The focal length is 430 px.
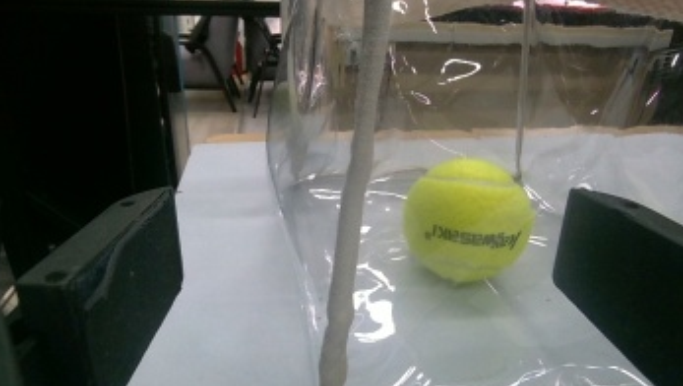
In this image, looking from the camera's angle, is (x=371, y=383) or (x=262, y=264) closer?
(x=371, y=383)

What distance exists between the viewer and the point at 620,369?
19.2cm

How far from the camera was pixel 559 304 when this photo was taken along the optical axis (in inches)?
9.13

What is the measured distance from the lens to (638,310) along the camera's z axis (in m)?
0.083

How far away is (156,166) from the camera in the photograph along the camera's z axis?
117.8 cm

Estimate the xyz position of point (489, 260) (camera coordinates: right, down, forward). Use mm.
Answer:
(76, 35, 224)

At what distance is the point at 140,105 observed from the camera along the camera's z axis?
1.118 m

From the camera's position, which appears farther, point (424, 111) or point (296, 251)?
point (424, 111)

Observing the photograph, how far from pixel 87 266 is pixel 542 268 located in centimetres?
25.9

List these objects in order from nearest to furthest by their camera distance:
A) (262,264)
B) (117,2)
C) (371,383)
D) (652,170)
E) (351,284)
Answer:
(351,284)
(371,383)
(262,264)
(652,170)
(117,2)

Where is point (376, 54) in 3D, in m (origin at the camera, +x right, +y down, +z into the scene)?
(0.008, -0.034, 0.106)

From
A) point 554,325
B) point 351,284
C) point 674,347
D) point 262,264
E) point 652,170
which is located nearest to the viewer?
point 674,347

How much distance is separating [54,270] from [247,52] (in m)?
3.222

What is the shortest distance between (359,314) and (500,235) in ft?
0.267

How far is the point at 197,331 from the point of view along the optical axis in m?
0.199

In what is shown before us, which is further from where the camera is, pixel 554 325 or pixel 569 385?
pixel 554 325

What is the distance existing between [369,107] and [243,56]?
10.745 feet

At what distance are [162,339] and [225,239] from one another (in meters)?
0.091

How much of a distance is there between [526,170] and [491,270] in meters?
0.222

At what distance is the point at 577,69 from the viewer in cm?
45.7

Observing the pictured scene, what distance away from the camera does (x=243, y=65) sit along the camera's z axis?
10.367 feet

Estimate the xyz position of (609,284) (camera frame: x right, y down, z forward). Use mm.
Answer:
(55, 19, 90)

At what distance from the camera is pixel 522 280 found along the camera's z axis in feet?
0.822
